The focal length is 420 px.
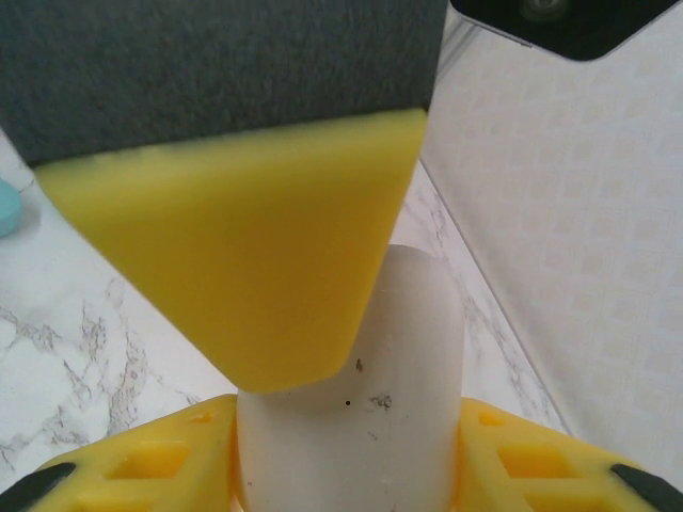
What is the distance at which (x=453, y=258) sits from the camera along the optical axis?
591 mm

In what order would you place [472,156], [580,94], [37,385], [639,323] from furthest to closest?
[472,156] → [580,94] → [639,323] → [37,385]

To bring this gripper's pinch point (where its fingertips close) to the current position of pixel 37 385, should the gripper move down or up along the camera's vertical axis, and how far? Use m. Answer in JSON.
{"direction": "down", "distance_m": 0.039}

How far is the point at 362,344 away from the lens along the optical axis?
0.244 feet

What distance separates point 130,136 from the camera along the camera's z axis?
0.142 ft

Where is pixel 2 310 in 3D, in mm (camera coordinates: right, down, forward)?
(-210, 32, 259)

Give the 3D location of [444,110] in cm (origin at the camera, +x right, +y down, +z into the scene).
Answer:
(18.2, -26.4, 74.3)

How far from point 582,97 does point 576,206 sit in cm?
14.4

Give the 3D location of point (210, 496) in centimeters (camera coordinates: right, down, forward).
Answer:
(-1.9, 3.5, 6.2)

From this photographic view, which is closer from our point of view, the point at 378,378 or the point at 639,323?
the point at 378,378

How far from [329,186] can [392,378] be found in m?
0.041

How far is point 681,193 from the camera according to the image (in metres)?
0.454

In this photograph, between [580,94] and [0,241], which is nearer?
[0,241]

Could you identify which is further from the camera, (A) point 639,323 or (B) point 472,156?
(B) point 472,156

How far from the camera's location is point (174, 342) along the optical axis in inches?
12.06

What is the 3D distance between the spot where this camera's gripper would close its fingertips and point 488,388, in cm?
42.1

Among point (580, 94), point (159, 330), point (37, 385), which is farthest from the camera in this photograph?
point (580, 94)

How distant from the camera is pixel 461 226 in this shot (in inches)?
26.58

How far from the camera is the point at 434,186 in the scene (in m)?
0.741

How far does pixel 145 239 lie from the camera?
0.150ft

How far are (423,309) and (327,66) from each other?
1.88 inches

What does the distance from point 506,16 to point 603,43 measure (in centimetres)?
2.3

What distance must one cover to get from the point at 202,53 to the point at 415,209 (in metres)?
0.591

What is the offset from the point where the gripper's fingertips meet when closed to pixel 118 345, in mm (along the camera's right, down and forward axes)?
(-152, 23, 191)

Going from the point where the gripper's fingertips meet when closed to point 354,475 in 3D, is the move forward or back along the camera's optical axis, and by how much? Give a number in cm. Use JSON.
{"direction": "back", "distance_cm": 2.0}

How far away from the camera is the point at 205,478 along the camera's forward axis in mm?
61
